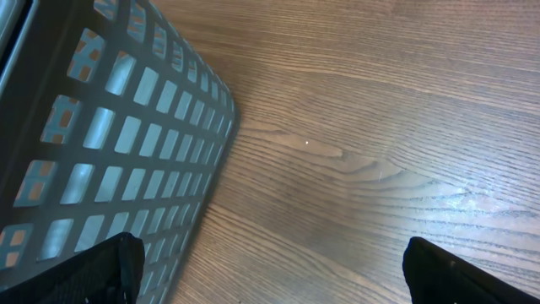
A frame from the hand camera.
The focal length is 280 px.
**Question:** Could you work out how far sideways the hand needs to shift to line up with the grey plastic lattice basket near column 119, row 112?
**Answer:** It's 9.7 cm left.

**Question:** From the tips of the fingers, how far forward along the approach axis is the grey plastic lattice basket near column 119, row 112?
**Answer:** 9.9 cm ahead.

